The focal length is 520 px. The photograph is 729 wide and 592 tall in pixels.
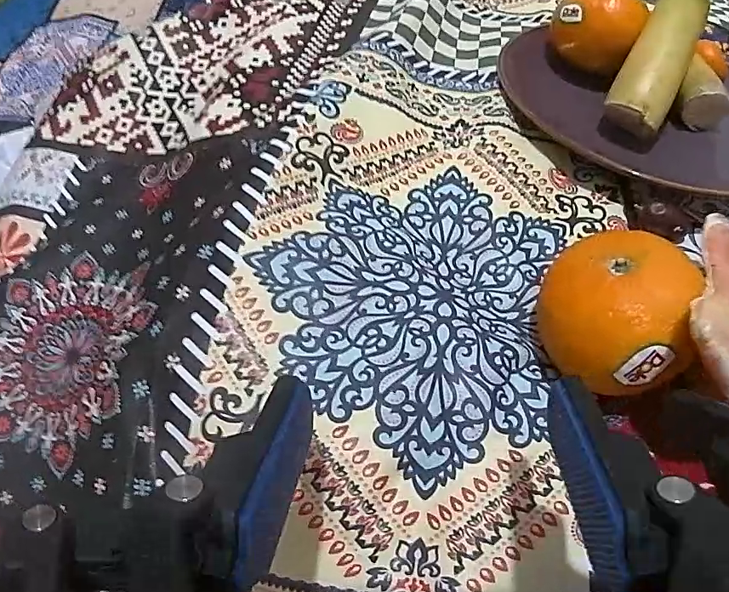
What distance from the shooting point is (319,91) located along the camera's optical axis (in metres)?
0.24

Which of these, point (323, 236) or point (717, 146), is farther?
point (717, 146)

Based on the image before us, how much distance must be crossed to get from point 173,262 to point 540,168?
172 mm

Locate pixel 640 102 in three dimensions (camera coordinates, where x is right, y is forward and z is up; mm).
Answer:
(137, 223, 96)

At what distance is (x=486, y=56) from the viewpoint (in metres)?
0.29

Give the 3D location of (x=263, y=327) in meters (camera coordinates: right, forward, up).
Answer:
(-0.035, 0.180, -0.011)

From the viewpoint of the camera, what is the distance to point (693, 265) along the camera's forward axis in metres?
0.15

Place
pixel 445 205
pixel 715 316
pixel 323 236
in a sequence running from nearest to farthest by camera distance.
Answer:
pixel 715 316 < pixel 323 236 < pixel 445 205

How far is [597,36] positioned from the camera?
253 millimetres

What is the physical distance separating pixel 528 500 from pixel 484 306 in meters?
0.08

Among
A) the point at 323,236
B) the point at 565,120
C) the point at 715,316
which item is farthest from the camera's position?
the point at 565,120

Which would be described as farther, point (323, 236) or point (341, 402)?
point (323, 236)

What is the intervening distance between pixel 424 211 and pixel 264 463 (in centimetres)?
15.6

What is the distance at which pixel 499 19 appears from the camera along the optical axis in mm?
340

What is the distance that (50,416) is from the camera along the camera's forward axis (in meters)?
0.19

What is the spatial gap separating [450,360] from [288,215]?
0.09 meters

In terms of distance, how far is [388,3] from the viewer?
0.34m

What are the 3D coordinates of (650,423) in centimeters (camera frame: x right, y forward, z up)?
(10.0, 16.2, -4.7)

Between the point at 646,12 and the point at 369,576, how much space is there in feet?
1.05

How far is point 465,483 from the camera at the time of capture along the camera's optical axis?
6.20 inches

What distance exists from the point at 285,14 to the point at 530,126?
17.3 cm

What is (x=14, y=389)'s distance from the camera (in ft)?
0.62

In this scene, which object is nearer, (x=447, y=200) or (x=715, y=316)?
(x=715, y=316)
